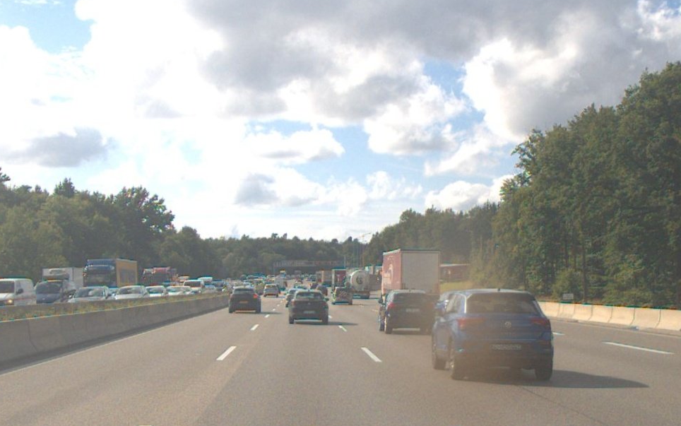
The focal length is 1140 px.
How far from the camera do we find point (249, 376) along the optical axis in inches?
794

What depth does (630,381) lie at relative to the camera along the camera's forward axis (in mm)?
19379

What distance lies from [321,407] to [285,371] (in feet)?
22.0

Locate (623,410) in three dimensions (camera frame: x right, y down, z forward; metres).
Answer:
(3.70, 2.46, 14.84)

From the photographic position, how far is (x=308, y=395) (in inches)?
655

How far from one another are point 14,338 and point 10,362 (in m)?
1.36

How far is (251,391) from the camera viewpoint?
1724 centimetres

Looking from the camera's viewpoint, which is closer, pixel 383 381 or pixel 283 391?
pixel 283 391

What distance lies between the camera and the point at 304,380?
63.5ft

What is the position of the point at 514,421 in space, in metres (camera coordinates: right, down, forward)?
(2.08, 2.37, 13.48)

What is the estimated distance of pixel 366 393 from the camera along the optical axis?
55.7 ft

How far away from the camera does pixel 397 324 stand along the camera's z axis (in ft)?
127

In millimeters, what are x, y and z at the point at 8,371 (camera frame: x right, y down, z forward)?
(-6158, 2801, 20979)

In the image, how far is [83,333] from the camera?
31634 millimetres

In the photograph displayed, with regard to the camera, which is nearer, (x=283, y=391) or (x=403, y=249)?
(x=283, y=391)

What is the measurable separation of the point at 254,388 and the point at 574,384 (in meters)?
5.28

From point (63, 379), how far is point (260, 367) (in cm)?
463

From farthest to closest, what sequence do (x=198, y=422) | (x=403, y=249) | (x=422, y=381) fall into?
(x=403, y=249) > (x=422, y=381) > (x=198, y=422)

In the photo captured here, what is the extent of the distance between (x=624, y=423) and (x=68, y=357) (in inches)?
614

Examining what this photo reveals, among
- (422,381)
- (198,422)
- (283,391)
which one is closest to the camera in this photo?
(198,422)

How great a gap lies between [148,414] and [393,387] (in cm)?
525

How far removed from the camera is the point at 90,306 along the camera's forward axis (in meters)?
35.4
